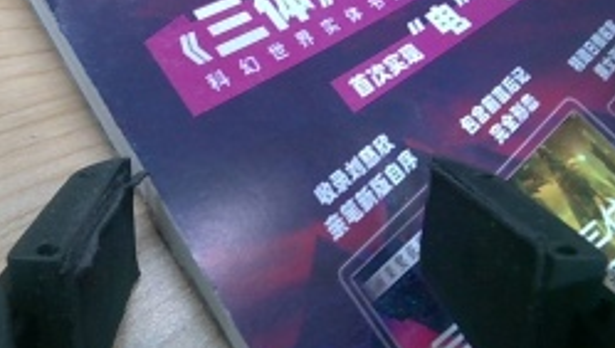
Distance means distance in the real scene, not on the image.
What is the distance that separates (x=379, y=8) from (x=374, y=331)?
92mm

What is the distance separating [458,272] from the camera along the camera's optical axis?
8.8cm

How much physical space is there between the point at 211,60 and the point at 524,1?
0.11 meters

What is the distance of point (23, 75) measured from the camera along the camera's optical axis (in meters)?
0.12

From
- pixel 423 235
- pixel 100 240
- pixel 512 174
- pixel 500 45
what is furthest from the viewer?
pixel 500 45

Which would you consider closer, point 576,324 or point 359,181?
point 576,324

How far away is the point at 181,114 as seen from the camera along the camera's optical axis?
11.4cm

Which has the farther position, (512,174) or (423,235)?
(512,174)

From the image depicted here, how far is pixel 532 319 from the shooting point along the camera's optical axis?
0.239 ft

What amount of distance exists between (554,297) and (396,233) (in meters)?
0.05

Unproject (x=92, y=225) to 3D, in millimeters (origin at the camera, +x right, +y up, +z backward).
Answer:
(-30, -7, -72)

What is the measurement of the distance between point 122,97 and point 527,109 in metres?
0.10

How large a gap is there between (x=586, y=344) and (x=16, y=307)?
70 millimetres

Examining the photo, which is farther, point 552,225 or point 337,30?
point 337,30

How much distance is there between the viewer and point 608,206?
0.457 feet

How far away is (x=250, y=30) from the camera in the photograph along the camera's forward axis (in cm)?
13.4

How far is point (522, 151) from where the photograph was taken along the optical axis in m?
0.14

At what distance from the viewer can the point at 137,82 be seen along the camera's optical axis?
0.11m

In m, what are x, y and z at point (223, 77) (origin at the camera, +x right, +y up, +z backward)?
(-0.020, 0.022, -0.123)

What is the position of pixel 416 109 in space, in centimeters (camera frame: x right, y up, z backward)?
(2.6, 1.6, -13.8)

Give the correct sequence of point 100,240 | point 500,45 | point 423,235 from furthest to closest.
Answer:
point 500,45
point 423,235
point 100,240

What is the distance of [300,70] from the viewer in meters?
0.13

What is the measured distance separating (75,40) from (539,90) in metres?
0.12
